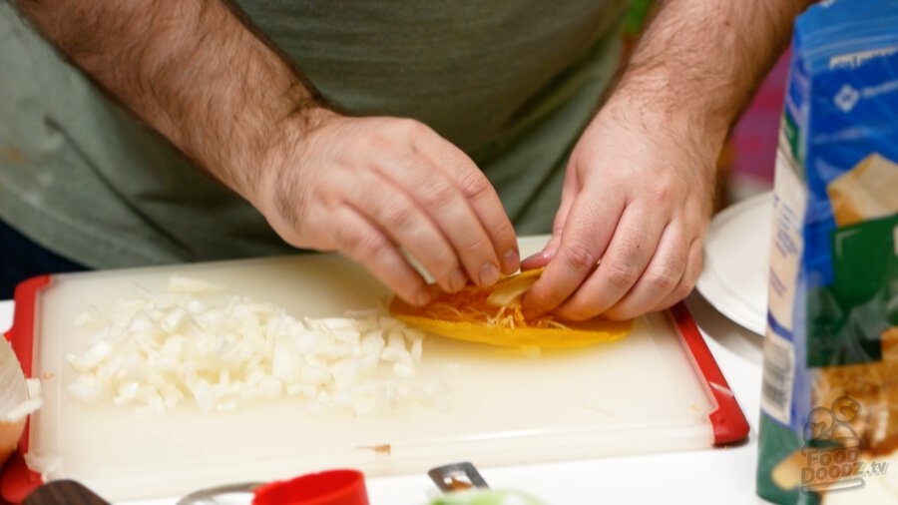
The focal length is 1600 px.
Input: Estimate the camera's range to the yellow corn tortilla.
Output: around 93.1cm
Input: Quick one: depth of point (141, 21)?
Output: around 101.9cm
Input: How far away does point (665, 412) sit from the point where this was shot?
Output: around 88.5cm
Input: For this image, determine the depth of point (118, 427).
Output: around 88.7cm
Input: is point (458, 367) closer than 230cm to the camera
Output: yes
Input: How far is the yellow corn tortilla at pixel (512, 322) located from point (458, 367)?
Output: around 4.1cm
